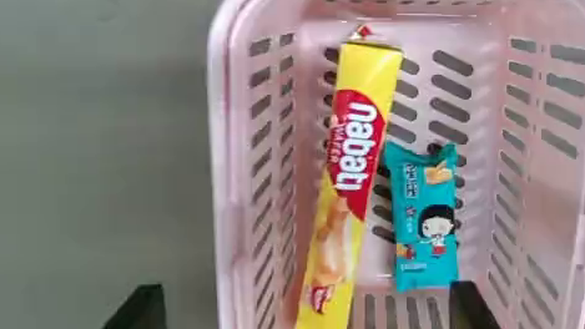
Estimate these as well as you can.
the yellow packet @ (348, 178) vert. offset from the gripper axis, wrist cam (millimeters; count up as positive)	1
jaw tips to the pink basket @ (231, 188) forward along the approach axis (millimeters)	85
lens-to-yellow packet @ (348, 178) distance (millimeters)	294
jaw alignment to the pink basket @ (231, 188) (millimeters; positive means right and up)	-45, 9
required lateral move for the small teal packet @ (425, 216)	right
the yellow packet @ (348, 178) lateral offset from jaws (millimeters; count right as positive)	14
